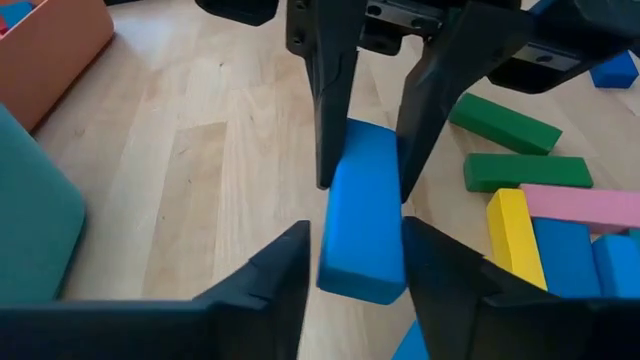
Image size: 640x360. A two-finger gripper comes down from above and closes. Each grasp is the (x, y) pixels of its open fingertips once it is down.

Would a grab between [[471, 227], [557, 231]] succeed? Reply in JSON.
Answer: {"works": true}

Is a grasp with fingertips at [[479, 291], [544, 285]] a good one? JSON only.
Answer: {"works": false, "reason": "slips"}

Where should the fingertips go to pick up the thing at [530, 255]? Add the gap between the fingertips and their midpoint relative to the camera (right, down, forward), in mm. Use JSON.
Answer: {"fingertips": [[479, 230], [549, 236]], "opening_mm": 38, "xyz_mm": [110, 28, 185]}

